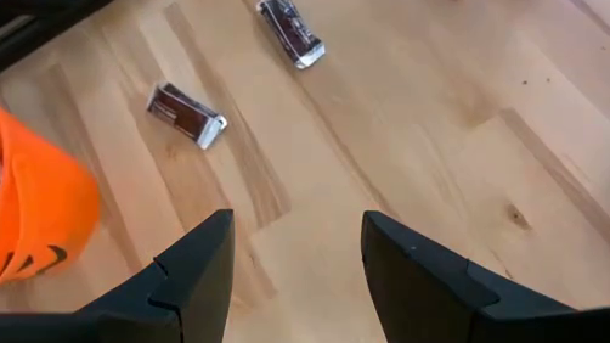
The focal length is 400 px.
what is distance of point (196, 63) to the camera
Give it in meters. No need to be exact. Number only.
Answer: 0.35
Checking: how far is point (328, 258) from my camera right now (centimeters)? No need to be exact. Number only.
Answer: 29
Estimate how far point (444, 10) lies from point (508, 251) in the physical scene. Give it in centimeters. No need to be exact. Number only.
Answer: 19
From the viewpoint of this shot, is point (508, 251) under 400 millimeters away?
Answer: Yes
